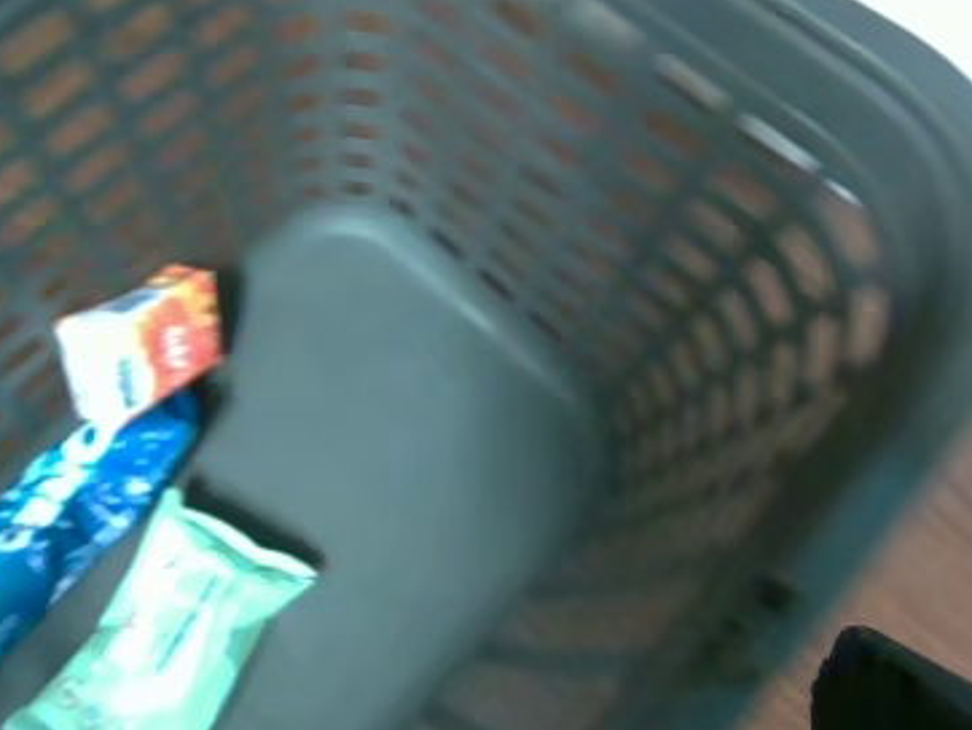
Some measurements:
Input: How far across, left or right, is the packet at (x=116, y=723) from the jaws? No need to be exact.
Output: Left: 119 millimetres
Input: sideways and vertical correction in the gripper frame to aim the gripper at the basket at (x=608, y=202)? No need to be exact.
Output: Right: 87 millimetres, down: 25 millimetres
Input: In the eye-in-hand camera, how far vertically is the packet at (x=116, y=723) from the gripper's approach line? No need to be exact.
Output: Down: 229 millimetres
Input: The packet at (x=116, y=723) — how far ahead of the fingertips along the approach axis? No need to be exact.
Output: Approximately 196 millimetres
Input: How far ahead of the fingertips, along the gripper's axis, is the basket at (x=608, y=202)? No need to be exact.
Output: Approximately 280 millimetres
